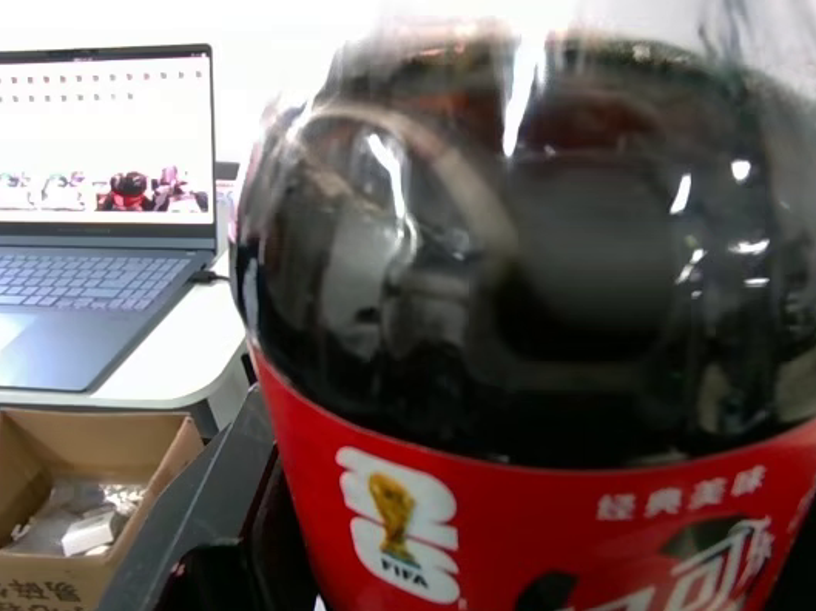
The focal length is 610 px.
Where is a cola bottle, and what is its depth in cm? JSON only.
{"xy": [566, 502], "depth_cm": 5.0}
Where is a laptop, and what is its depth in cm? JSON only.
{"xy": [96, 136], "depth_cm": 71.4}
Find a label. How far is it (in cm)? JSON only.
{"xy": [477, 571], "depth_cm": 5.3}
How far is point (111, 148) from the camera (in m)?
0.716
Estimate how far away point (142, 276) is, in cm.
67.3
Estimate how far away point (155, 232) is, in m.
0.735
